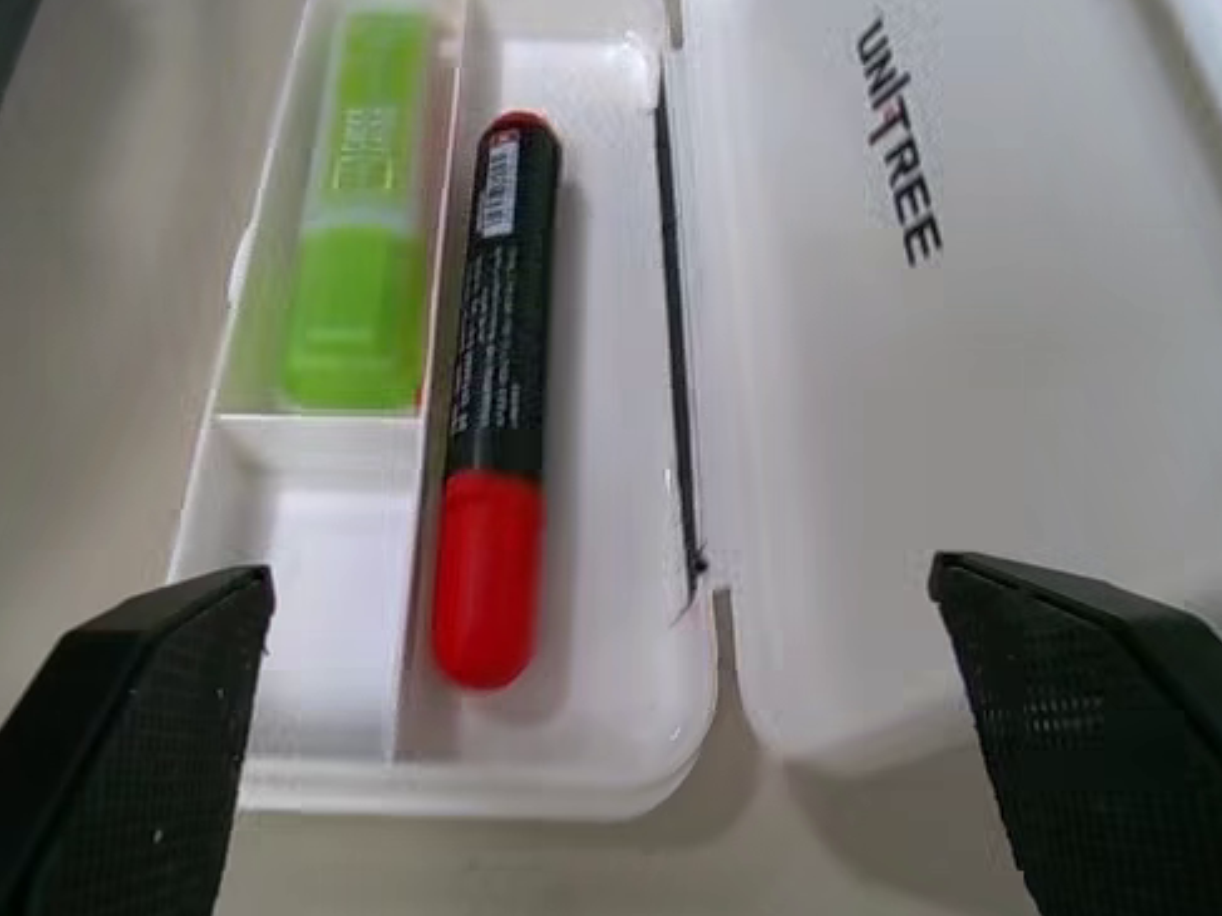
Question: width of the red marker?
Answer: 1.7cm

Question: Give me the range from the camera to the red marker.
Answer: 16.3cm

